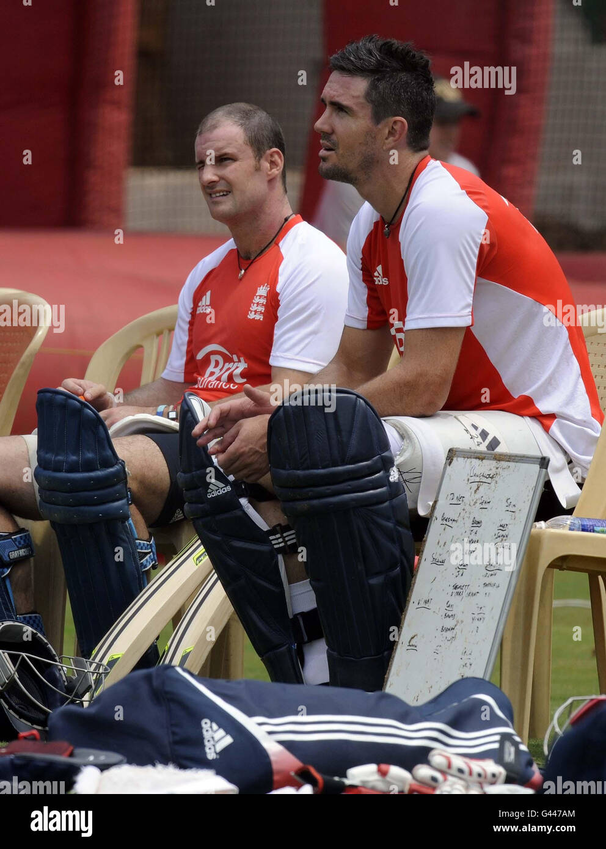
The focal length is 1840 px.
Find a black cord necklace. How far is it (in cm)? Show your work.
Location: (399, 206)
Opposite edges: (385, 236), (418, 162)
Size in pixels = √((418 − 385)² + (236 − 162)²) = 81 px
Real size ≈ 14.9 cm
Distance = focal length × real size ÷ size in pixels = 1840 × 14.9 ÷ 81 = 338.5 cm
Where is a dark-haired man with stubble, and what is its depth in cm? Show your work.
Location: (448, 357)
Opposite edges: (366, 688), (427, 61)
Size in pixels = √((427 − 366)² + (688 − 61)²) = 630 px
Real size ≈ 110.6 cm
Distance = focal length × real size ÷ size in pixels = 1840 × 110.6 ÷ 630 = 323.0 cm
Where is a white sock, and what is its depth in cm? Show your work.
Location: (316, 645)
Opposite edges: (300, 581), (319, 683)
Size in pixels = √((319 − 300)² + (683 − 581)²) = 104 px
Real size ≈ 17.7 cm
Distance = focal length × real size ÷ size in pixels = 1840 × 17.7 ÷ 104 = 313.2 cm
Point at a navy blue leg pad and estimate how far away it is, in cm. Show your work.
Location: (346, 526)
Opposite edges: (318, 396), (377, 687)
Size in pixels = √((377 − 318)² + (687 − 396)²) = 297 px
Real size ≈ 46.9 cm
Distance = focal length × real size ÷ size in pixels = 1840 × 46.9 ÷ 297 = 290.6 cm
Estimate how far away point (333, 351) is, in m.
3.74
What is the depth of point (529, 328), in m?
3.29
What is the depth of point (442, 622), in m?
2.94
